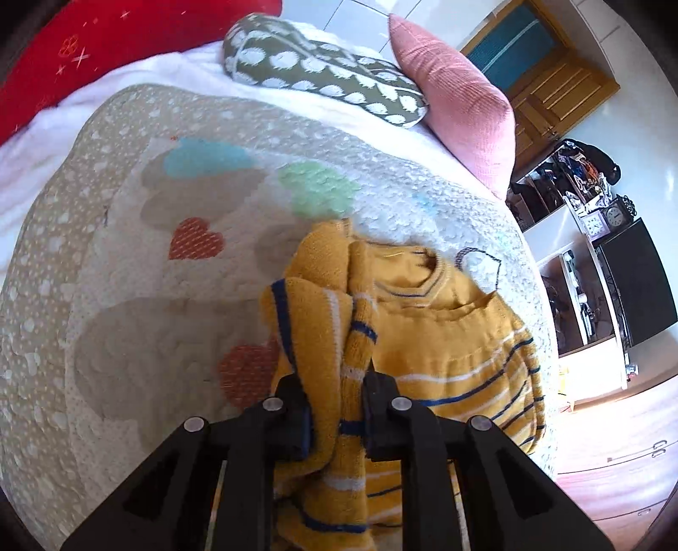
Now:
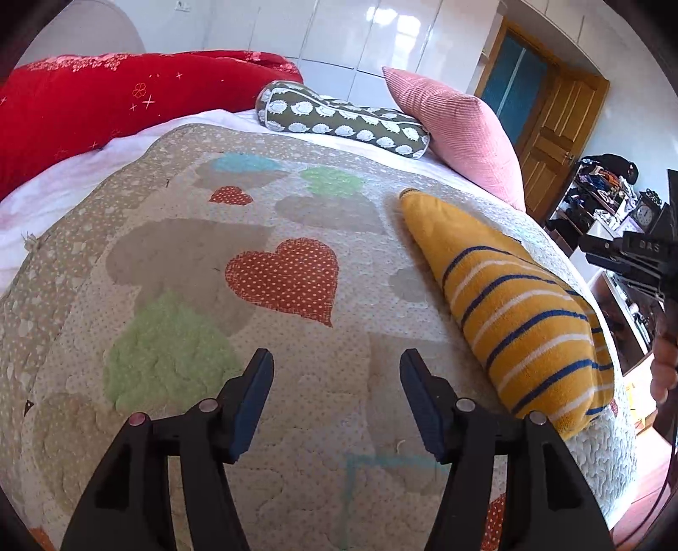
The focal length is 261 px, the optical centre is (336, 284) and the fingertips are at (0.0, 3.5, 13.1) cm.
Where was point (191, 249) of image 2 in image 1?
[168, 356]
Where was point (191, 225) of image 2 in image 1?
[156, 312]
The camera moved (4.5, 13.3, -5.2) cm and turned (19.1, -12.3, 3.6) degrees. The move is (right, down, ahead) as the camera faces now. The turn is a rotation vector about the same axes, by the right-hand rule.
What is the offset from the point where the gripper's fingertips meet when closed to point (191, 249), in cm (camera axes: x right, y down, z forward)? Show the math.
Same point in image 1: (168, 356)
Lens distortion: too large to triangulate
Estimated depth ≈ 19.2 cm
Right of the camera ≈ -12.1 cm
Down from the camera ≈ -2.9 cm
Offset = (right, down, depth) − fingertips = (-12.1, -2.9, 19.2) − (0.0, 3.5, 13.1) = (-12.1, -6.4, 6.1) cm
Is that point where the fingertips would close? no
